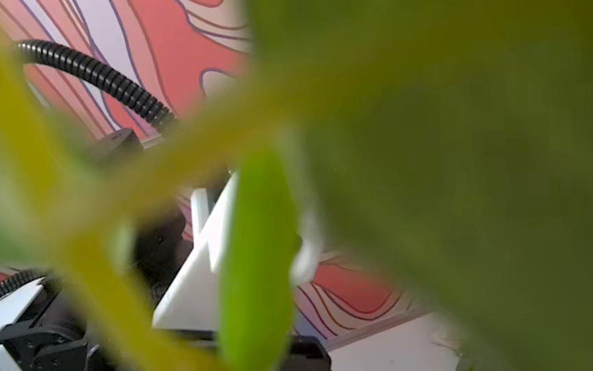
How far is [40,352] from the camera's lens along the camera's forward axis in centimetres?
27.7

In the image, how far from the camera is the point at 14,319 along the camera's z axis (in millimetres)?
302

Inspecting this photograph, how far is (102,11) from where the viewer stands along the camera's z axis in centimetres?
52.7

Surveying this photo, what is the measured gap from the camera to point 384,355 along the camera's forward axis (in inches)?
28.12
